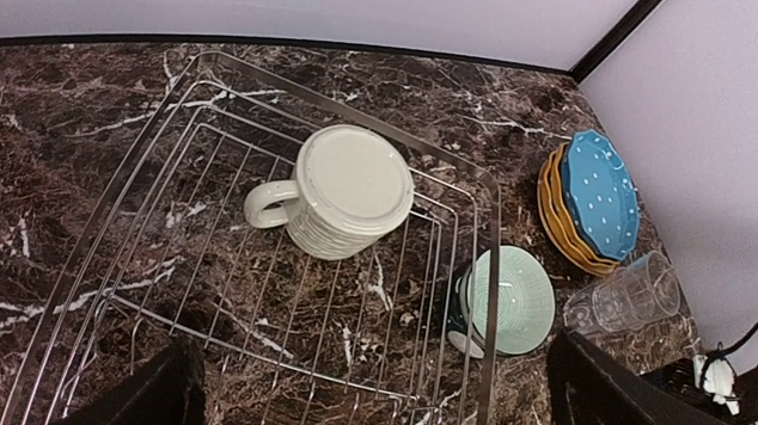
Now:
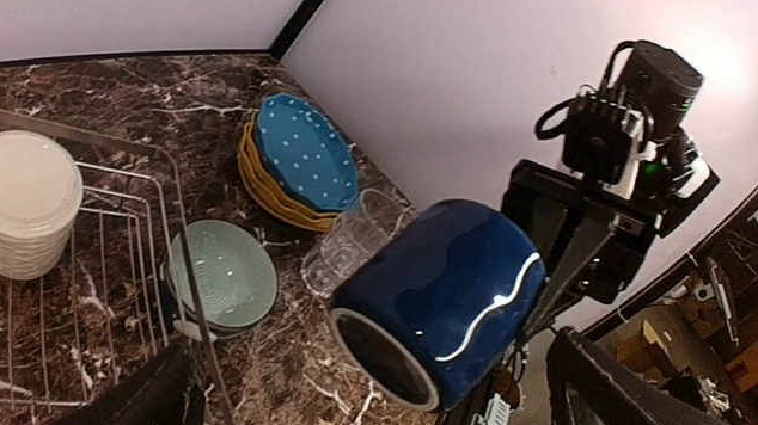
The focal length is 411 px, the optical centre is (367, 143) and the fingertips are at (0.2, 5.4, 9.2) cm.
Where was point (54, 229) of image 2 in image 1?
[382, 232]
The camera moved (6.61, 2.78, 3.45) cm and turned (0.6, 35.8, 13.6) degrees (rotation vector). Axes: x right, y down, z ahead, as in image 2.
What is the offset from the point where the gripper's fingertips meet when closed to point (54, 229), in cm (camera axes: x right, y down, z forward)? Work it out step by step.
Same point in image 1: (382, 232)
Lens distortion: too large to triangulate
Estimated depth: about 22.6 cm
Right of the camera: about -22.0 cm
Down from the camera: about 6.1 cm
Offset = (right, down, depth) - fingertips = (-22.0, 6.1, 22.6) - (0.2, 5.4, 9.2) = (-22.2, 0.7, 13.4) cm
If I closed now, would that point be between the fingertips? no
